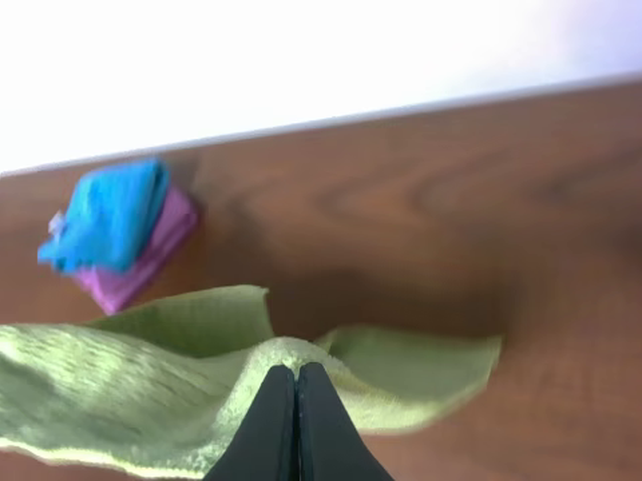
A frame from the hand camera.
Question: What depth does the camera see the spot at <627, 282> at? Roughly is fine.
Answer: The spot at <627, 282> lies at roughly 31 cm from the camera.

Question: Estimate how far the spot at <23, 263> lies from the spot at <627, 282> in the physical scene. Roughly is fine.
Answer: From the spot at <627, 282> to the spot at <23, 263> it is 74 cm.

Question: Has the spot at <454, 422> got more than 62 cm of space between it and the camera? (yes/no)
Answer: no

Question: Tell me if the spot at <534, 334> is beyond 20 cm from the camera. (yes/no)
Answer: yes

